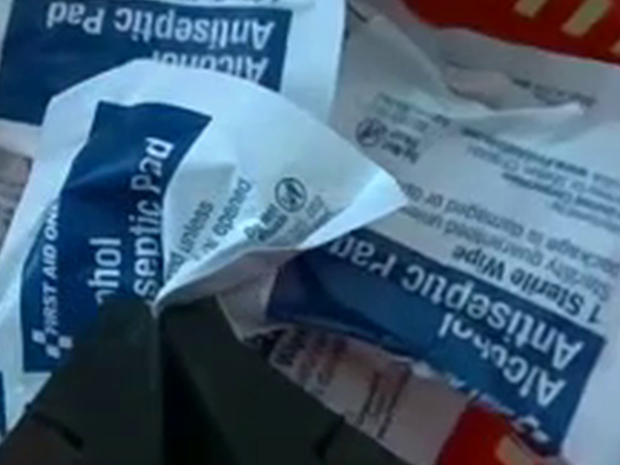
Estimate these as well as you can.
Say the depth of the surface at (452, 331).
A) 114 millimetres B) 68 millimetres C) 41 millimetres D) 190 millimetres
A
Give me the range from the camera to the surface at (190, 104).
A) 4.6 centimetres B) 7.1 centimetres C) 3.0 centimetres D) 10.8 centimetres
D
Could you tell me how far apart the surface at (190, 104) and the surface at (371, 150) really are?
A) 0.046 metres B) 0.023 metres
B
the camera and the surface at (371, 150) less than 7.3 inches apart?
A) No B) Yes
B
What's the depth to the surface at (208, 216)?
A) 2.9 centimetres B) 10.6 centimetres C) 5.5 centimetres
B
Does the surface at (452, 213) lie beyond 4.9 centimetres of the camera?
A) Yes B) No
A
